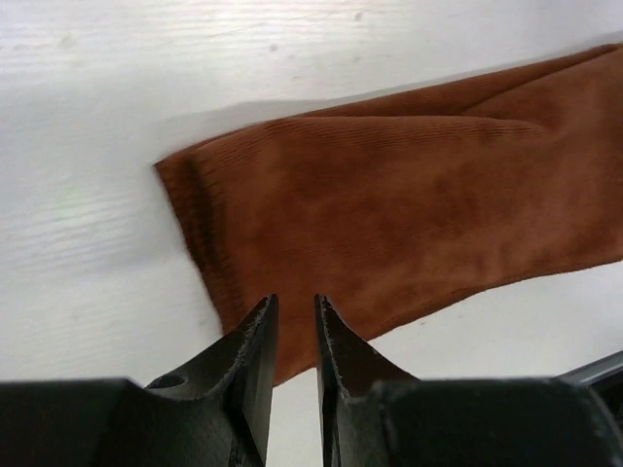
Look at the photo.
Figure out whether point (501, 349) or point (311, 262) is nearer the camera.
Point (311, 262)
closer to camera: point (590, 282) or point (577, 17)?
Point (577, 17)
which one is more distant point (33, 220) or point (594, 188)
Point (594, 188)
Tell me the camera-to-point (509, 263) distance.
Around 25.7 centimetres
